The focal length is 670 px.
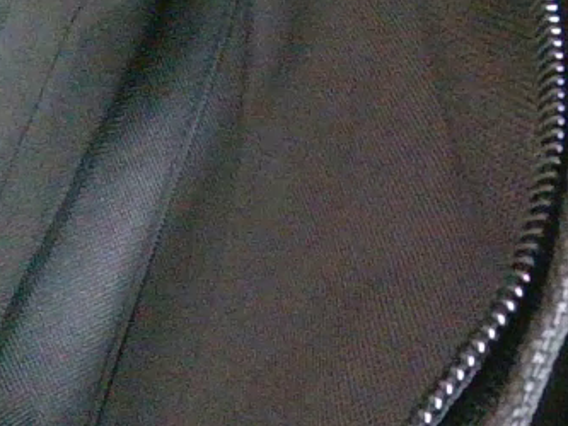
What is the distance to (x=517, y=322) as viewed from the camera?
66 millimetres

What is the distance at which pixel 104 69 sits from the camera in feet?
0.68

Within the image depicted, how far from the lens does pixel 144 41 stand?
8.41 inches

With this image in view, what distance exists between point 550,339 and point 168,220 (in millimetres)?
166

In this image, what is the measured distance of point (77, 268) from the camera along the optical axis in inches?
8.02

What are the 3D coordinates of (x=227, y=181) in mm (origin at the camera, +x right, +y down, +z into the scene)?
(-17, -9, 209)

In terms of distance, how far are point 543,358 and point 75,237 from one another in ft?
0.54

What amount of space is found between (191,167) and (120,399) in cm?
7.5

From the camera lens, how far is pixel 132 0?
8.33 inches

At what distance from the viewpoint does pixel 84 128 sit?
0.20 meters

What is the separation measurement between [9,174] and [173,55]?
60mm

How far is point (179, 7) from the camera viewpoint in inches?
8.67

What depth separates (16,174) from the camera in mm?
200

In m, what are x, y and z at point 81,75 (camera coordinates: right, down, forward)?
(-0.058, -0.040, 0.205)

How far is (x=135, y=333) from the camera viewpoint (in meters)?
0.21

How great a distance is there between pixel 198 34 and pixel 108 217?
64 millimetres

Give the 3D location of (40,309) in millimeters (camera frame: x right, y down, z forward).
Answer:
(-68, 28, 198)
